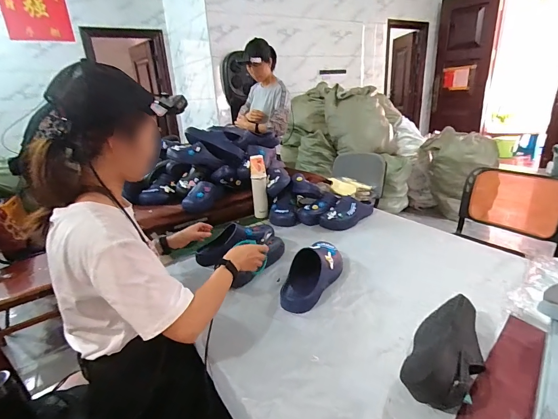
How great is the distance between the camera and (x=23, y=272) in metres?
1.672

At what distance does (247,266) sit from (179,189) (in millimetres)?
789

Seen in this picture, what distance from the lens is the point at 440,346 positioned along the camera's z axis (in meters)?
0.575

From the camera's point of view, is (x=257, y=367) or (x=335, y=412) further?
(x=257, y=367)

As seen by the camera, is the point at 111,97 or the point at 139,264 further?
the point at 111,97

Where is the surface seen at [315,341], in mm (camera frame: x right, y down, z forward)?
(85, 306, 731)

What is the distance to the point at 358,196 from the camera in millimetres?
2185

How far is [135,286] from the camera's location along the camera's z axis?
23.57 inches

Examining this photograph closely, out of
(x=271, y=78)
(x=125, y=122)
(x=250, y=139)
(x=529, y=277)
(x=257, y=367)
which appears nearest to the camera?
(x=257, y=367)

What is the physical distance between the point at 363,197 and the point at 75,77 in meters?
1.834

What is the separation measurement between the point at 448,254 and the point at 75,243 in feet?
3.851

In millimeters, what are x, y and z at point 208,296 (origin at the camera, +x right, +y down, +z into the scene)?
(-153, 189, 679)

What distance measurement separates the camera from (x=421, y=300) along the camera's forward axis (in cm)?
83.3

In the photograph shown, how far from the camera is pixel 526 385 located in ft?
1.930

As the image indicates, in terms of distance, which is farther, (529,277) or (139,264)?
(529,277)

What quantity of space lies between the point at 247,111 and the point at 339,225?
1.252 metres

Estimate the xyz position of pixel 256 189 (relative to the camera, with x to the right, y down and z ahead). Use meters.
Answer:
(-0.105, -0.094, 1.464)

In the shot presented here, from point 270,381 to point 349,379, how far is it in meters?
0.158

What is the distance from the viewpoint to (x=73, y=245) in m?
0.623

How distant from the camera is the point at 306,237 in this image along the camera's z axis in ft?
4.143

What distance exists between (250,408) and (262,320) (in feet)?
0.810

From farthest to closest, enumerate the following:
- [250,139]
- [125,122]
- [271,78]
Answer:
[271,78]
[250,139]
[125,122]

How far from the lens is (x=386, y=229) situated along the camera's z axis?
1380mm
